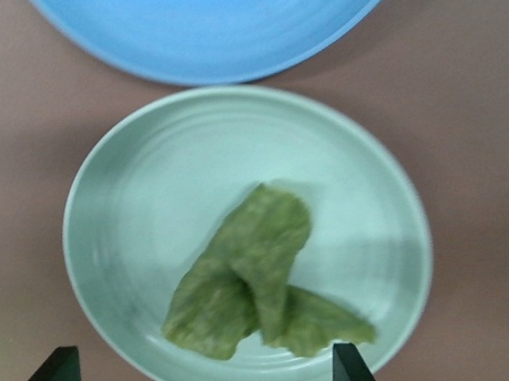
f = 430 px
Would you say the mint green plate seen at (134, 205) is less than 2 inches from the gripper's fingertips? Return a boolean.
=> false
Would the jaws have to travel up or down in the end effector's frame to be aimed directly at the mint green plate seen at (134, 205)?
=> up
